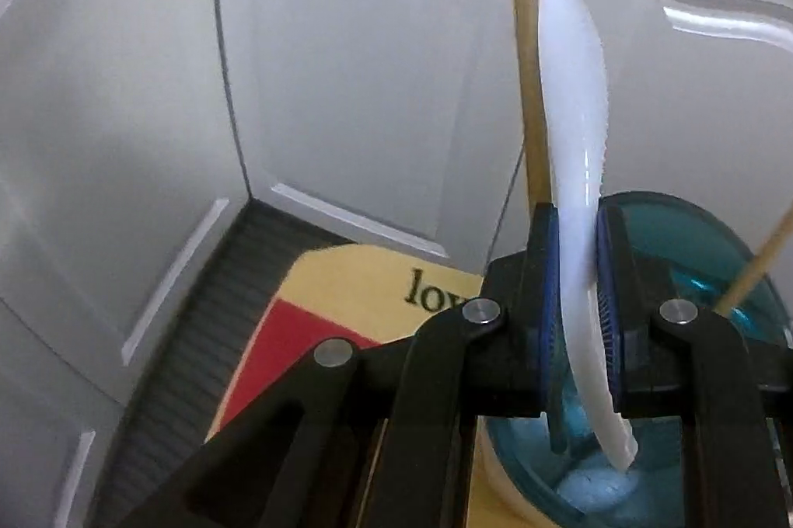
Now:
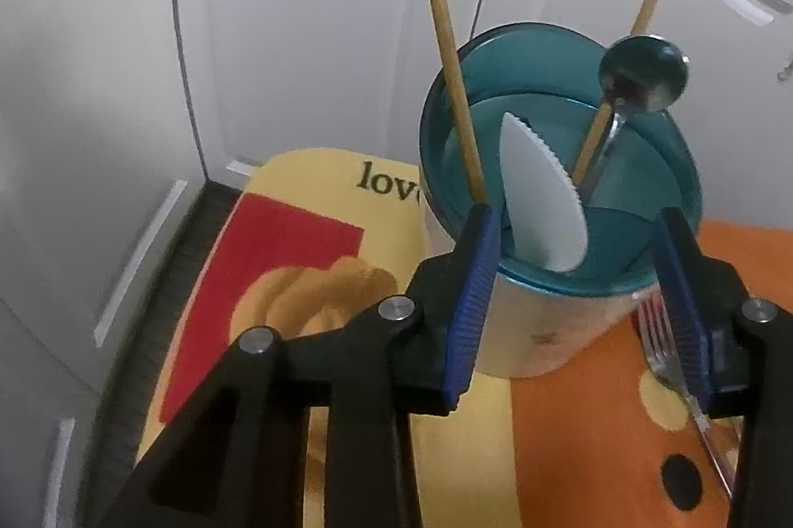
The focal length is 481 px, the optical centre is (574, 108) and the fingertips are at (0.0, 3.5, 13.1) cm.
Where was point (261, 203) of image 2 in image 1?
[298, 311]
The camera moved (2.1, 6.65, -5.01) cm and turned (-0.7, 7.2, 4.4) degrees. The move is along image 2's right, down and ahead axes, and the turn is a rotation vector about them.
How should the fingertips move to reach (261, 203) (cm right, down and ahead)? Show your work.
In image 1: (298, 311)
Lens distortion: too large to triangulate
Estimated depth ~ 25.1 cm
Right of the camera ~ -19.6 cm
Down from the camera ~ 6.0 cm
From the fingertips = (right, down, depth) - fingertips = (-19.6, 6.0, 25.1) - (0.0, 3.5, 13.1) = (-19.6, 2.5, 12.0) cm
Between the fingers? no
